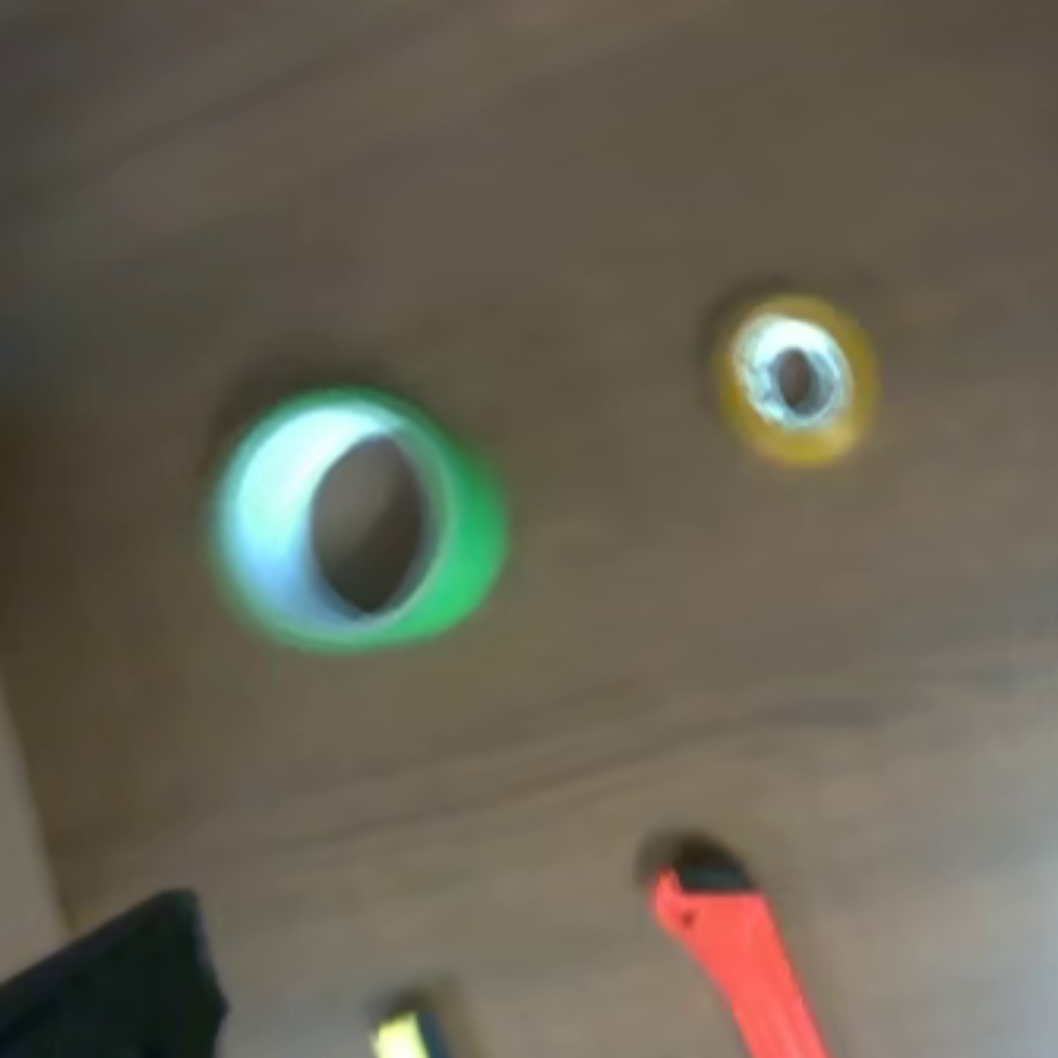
> Which of the image's two halves, right or left, should you print if you want the green tape roll seen at (320, 424) in the print?
left
> Someone behind the camera has a finger on the green tape roll seen at (320, 424). Should I tell them to slide it left or right to reach the yellow tape roll seen at (797, 364)?
right
